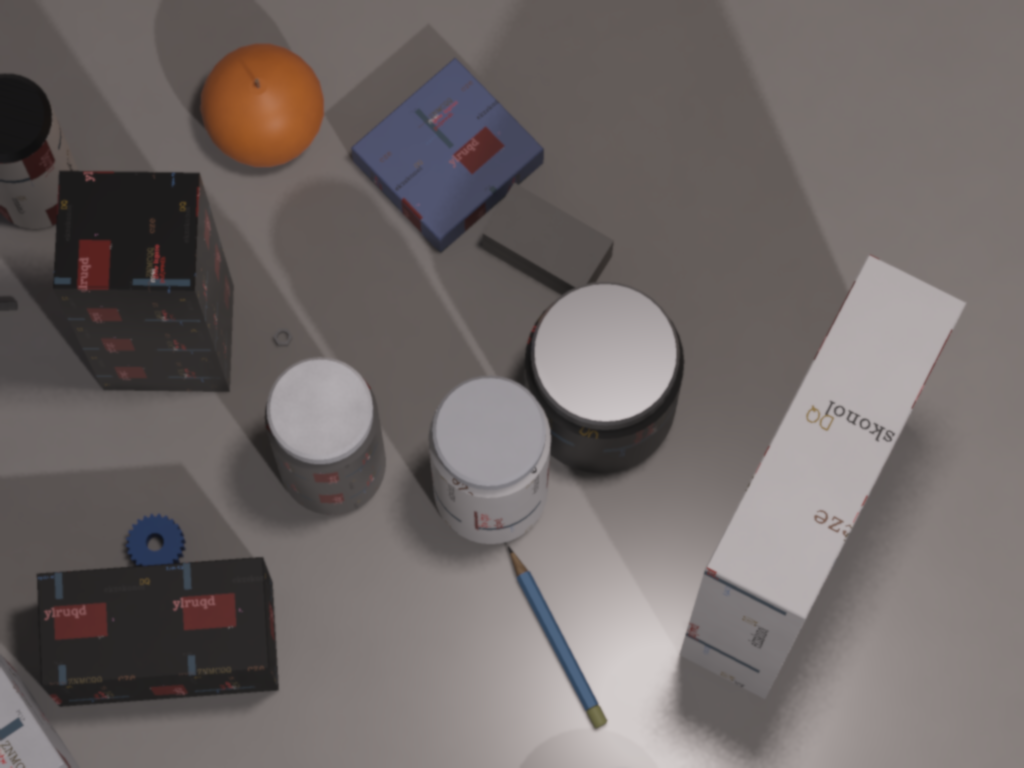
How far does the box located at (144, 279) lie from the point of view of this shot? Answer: 1.70 m.
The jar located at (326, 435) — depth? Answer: 1.76 m.
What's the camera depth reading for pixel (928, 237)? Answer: 1.93 m.
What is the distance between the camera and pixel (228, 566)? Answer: 1.81 m.
